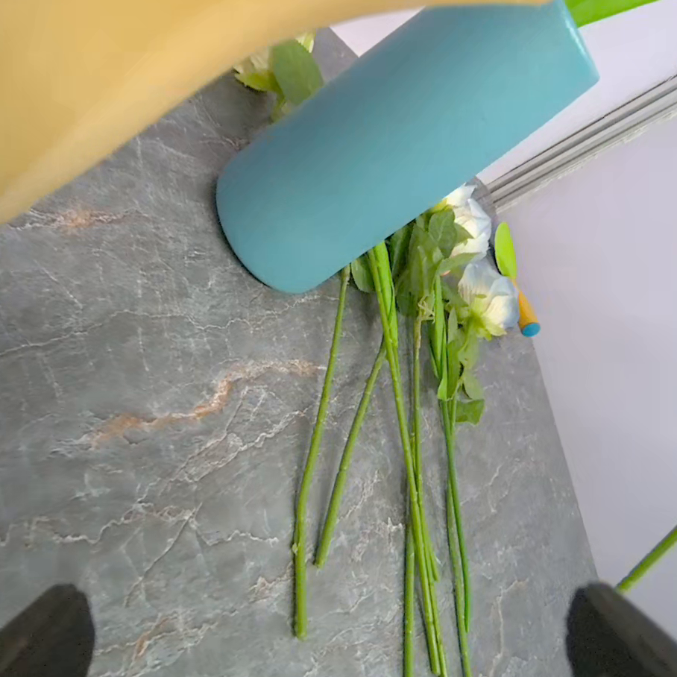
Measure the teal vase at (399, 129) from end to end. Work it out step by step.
Physical size ≈ 20.7 cm
Edge pixels: (235, 253), (564, 6)
Apparent size = √((564 - 235)² + (253 - 6)²) = 411 px
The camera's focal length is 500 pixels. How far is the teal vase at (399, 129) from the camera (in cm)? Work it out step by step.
Distance = focal length × physical size / apparent size = 500 × 20.7 / 411 = 25.2 cm
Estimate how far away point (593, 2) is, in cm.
23.9
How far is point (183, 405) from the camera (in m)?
0.265
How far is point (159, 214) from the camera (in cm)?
29.6
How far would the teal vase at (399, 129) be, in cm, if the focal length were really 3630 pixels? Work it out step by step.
Distance = focal length × physical size / apparent size = 3630 × 20.7 / 411 = 182.8 cm
